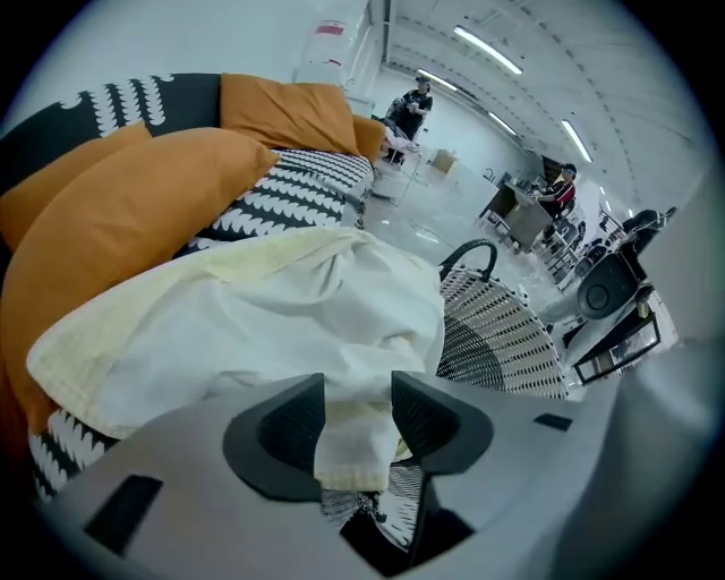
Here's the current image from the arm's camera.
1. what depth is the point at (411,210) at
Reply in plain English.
The point at (411,210) sits about 139.9 centimeters away.
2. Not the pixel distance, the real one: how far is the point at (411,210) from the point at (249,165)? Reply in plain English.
~148.6 centimeters
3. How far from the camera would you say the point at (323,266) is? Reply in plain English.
It's roughly 13.5 centimeters from the lens.
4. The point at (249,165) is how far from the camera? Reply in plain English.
About 16.8 centimeters from the camera.
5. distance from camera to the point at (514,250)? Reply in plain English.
About 194.3 centimeters from the camera.
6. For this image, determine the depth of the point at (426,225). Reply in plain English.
Somewhere near 128.8 centimeters.
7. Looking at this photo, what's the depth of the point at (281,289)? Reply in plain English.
Close to 12.6 centimeters.
